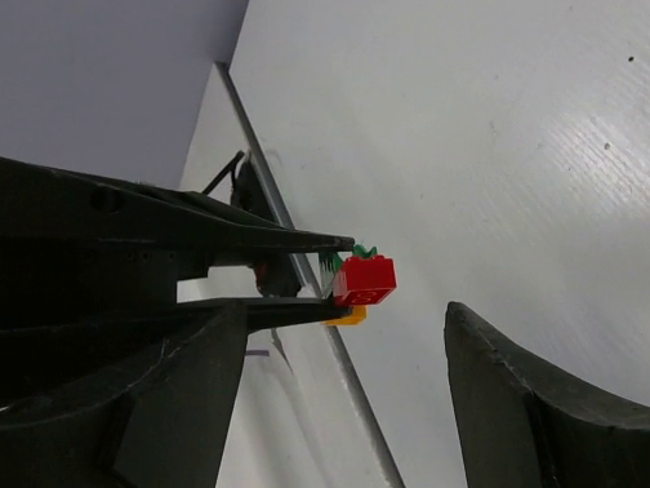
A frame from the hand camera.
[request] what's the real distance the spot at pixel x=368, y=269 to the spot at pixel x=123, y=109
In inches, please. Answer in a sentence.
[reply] The direct distance between the spot at pixel x=368, y=269 and the spot at pixel x=123, y=109 works out to 27.4 in.
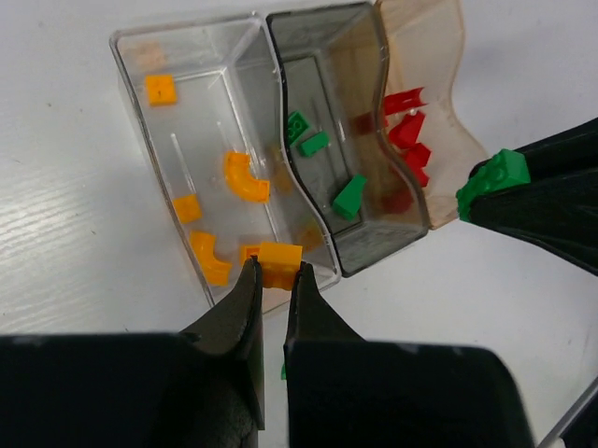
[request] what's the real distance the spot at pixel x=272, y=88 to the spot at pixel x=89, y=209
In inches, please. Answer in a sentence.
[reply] The direct distance between the spot at pixel x=272, y=88 and the spot at pixel x=89, y=209 works out to 5.2 in.
